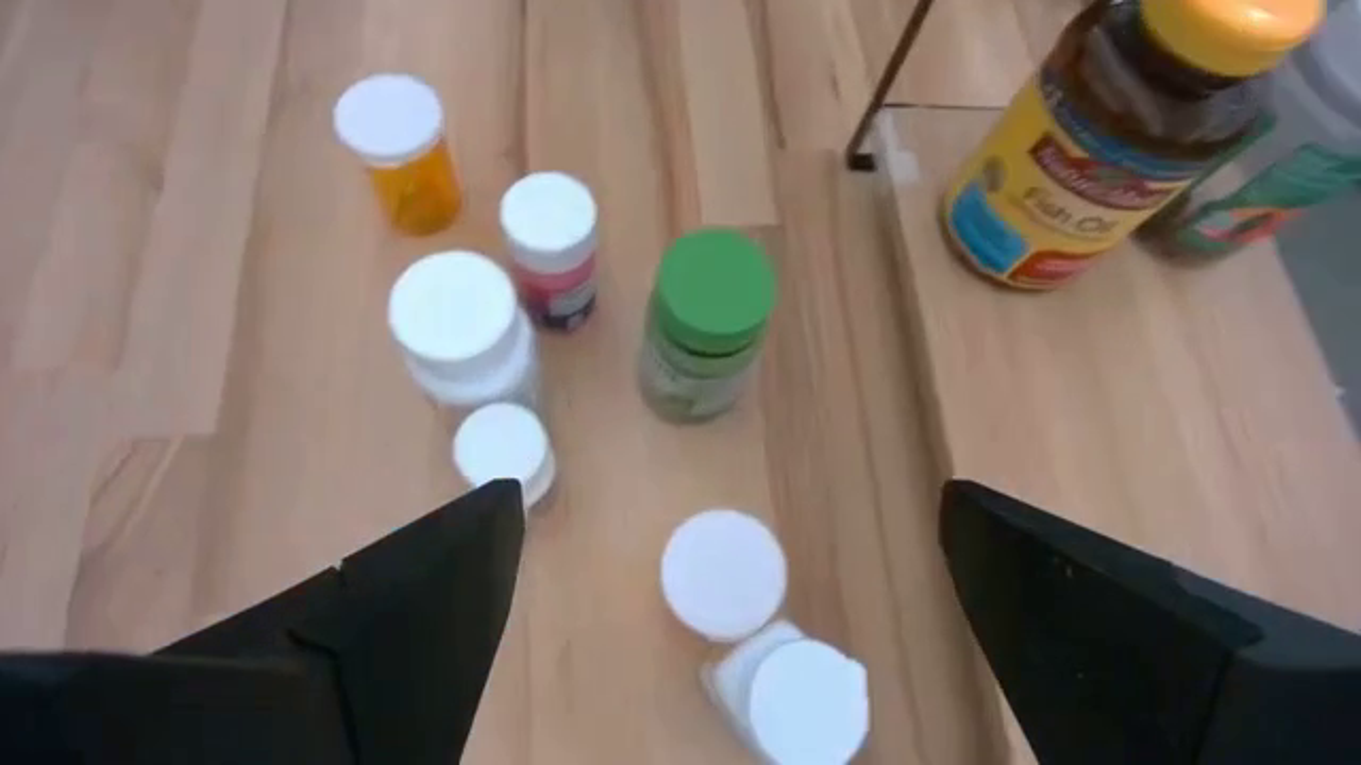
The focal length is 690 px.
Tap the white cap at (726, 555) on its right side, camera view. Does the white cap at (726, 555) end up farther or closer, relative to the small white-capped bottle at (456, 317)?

closer

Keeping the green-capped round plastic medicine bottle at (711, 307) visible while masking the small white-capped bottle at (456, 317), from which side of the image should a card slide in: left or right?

left

